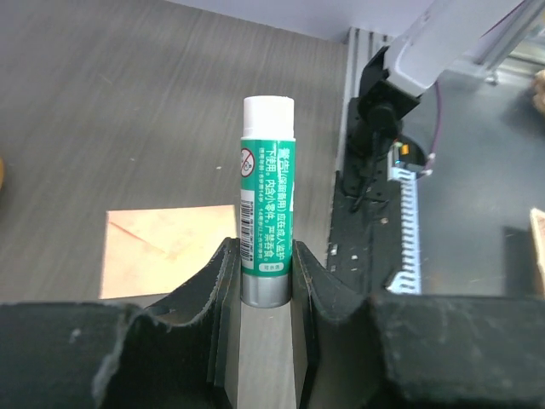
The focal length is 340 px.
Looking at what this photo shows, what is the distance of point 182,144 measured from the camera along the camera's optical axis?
492mm

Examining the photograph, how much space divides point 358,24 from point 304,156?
0.368 meters

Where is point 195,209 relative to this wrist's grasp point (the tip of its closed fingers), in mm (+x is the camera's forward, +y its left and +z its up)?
(295, 100, 14)

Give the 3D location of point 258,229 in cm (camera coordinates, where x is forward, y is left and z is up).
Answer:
(11.5, 0.5, -0.8)

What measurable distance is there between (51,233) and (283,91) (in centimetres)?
40.6

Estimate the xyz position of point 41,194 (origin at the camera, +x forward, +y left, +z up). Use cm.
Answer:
(42.4, 29.7, 1.5)

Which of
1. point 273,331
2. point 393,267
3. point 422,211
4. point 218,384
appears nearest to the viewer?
point 218,384

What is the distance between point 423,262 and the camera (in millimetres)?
455

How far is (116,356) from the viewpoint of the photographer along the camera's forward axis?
0.114ft

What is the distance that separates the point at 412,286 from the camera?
1.427 ft

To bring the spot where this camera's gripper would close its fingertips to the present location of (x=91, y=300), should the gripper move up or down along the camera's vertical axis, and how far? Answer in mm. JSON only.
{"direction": "down", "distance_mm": 88}

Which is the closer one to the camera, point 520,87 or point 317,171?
point 317,171

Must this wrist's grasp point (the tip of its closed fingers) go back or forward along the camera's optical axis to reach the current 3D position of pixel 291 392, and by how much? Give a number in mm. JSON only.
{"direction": "forward", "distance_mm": 210}

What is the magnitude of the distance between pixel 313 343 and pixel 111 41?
657mm

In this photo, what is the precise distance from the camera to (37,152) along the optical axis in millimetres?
452

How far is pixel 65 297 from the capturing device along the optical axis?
14.62 inches

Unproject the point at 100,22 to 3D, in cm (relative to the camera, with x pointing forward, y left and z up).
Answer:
(59.2, 31.0, 32.9)

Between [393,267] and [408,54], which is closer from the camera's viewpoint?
[408,54]

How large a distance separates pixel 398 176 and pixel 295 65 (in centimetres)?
27.8

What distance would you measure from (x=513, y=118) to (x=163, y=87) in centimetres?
63.9

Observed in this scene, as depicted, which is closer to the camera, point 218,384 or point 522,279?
point 218,384

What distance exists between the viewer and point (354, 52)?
65.3 centimetres

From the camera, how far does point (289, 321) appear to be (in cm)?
39.4

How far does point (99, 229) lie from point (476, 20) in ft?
1.545

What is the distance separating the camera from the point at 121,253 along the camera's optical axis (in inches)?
15.82

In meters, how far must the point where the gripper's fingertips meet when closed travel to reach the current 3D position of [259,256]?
0.033

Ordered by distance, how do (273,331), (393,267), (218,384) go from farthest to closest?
1. (393,267)
2. (273,331)
3. (218,384)
